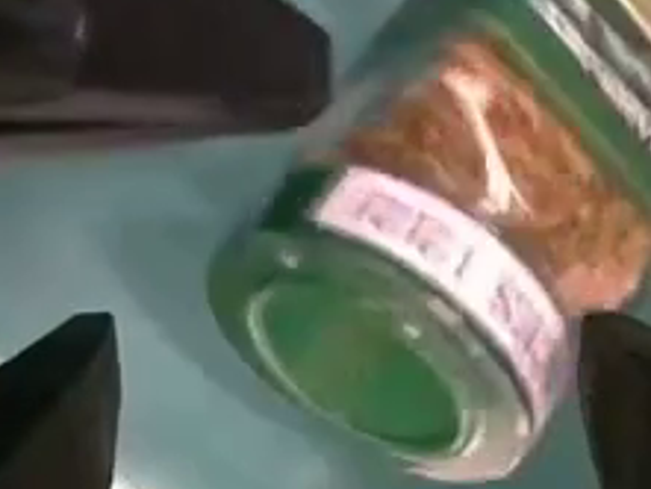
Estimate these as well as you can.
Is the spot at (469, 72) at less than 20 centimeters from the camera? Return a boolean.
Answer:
true
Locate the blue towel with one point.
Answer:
This photo doesn't show any blue towel.
